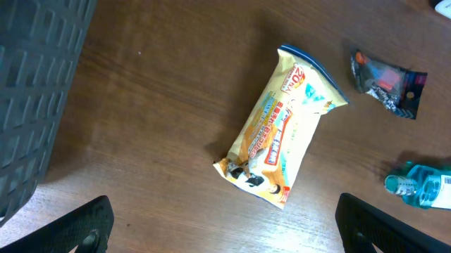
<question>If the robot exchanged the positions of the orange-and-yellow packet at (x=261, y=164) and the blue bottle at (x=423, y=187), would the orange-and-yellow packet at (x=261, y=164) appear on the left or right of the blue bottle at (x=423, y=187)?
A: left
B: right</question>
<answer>B</answer>
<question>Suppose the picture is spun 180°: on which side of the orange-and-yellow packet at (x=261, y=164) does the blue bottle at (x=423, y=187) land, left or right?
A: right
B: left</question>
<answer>B</answer>
